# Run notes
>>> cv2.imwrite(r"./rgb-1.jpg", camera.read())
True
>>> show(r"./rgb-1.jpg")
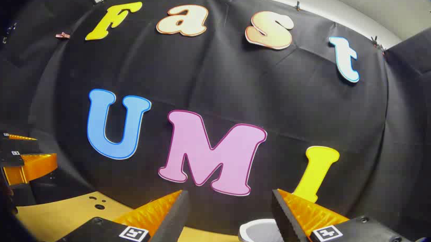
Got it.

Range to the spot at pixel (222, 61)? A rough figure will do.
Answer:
65 cm.
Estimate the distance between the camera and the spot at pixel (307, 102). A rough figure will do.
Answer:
60 cm.
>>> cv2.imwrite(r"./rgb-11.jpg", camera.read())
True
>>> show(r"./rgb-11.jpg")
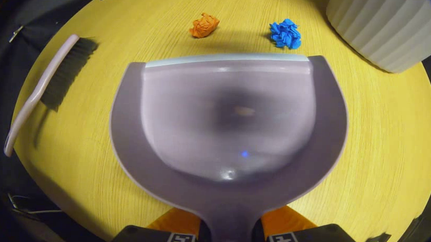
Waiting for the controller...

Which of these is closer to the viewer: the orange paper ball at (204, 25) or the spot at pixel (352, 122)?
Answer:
The spot at pixel (352, 122).
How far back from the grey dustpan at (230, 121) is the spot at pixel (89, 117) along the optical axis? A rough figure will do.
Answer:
3 cm.
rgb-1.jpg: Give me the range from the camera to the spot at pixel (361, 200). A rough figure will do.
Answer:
52 cm.
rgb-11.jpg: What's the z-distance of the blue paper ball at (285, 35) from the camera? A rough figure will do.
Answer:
16 cm.
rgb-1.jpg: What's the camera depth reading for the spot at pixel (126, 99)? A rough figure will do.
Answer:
64 cm.
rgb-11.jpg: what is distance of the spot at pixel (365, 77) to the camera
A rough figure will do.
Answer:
16 cm.
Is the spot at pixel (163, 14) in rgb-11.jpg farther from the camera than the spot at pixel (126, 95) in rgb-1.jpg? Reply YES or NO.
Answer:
NO.
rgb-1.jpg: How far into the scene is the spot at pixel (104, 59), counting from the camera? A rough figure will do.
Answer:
61 cm.
